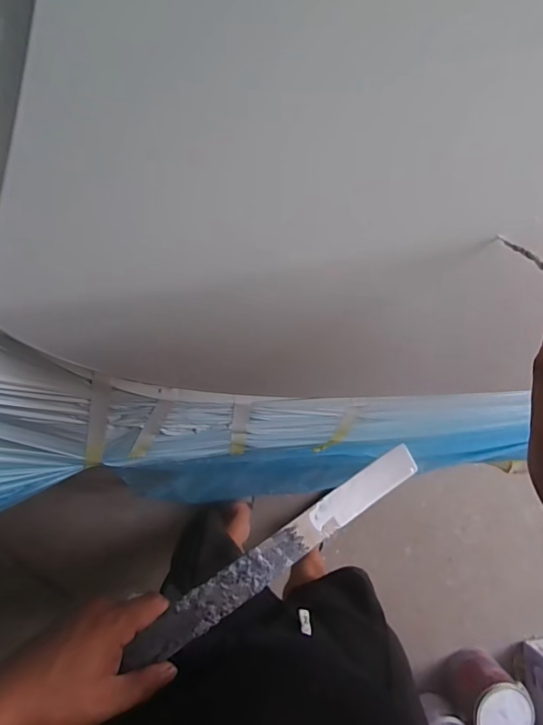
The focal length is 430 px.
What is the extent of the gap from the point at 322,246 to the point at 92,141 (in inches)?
10.10

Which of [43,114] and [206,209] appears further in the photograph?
[206,209]

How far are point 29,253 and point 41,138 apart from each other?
0.07 metres

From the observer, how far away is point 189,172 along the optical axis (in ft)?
1.21

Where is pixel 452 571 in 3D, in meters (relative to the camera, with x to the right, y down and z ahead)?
(0.516, 0.596, 1.216)

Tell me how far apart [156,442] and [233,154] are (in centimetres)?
27.5

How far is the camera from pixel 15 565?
1.23 metres

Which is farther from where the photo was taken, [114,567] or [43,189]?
[114,567]

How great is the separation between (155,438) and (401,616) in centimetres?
118.1

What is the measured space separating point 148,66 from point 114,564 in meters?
1.29

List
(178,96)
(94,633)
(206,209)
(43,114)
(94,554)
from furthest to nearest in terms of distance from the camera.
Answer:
(94,554), (206,209), (178,96), (94,633), (43,114)

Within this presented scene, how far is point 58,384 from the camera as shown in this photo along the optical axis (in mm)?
323

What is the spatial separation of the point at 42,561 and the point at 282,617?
38.37 inches

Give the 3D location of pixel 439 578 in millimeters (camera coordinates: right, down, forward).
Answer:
(483, 623, 1226)

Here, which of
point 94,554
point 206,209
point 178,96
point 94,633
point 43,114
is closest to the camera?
point 43,114

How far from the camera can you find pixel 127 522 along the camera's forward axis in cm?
124.1

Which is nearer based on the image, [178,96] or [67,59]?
[67,59]

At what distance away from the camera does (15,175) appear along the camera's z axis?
0.26 meters

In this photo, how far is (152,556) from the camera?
4.143 ft

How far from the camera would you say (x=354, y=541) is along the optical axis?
127.7 centimetres

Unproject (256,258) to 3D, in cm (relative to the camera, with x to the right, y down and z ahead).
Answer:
(-1.5, -10.7, 43.7)

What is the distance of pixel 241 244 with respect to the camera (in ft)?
1.39

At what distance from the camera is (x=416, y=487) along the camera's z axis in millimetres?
1265
